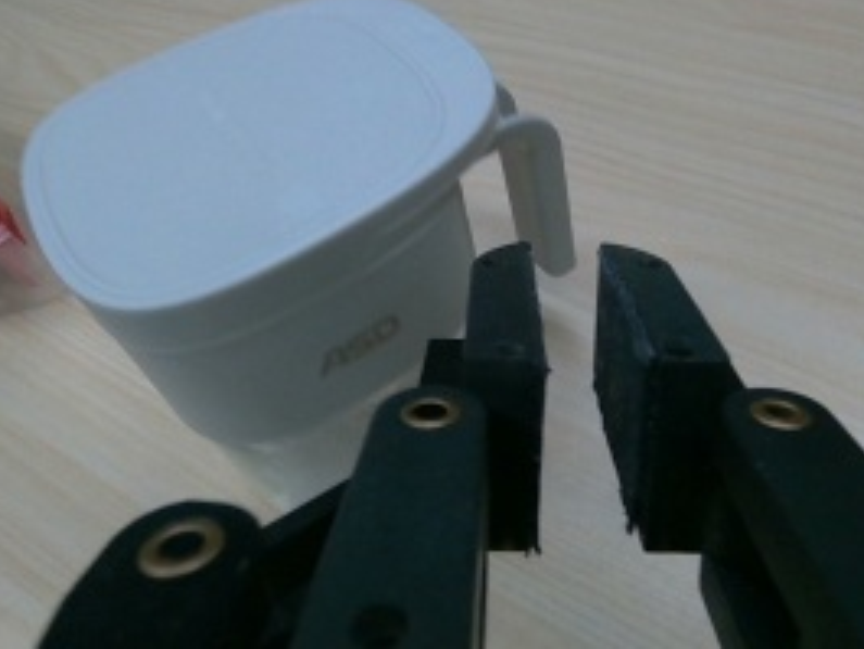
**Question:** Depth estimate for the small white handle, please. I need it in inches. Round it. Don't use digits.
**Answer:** eight inches

